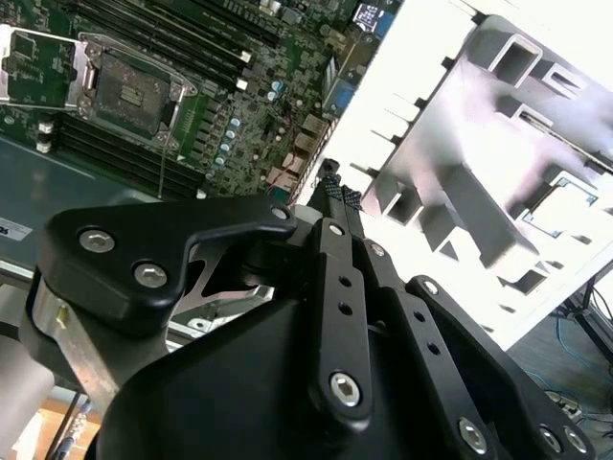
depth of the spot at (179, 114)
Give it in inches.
13.4

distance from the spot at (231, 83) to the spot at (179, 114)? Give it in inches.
2.2

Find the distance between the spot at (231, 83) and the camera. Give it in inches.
12.7

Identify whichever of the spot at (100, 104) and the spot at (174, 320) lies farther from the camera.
spot at (100, 104)

